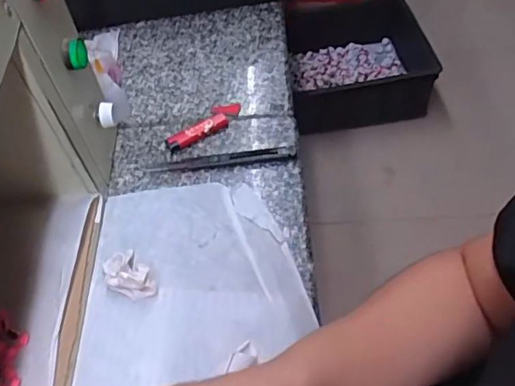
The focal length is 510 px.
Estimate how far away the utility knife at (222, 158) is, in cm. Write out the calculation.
Edges: (149, 168), (296, 152)
Real size parallel to the image plane ≈ 16.2 cm
Size in pixels = √((296 - 149)² + (168 - 152)²) = 148 px
Distance from the camera = focal length · real size / size in pixels = 510 · 16.2 / 148 = 55.8 cm
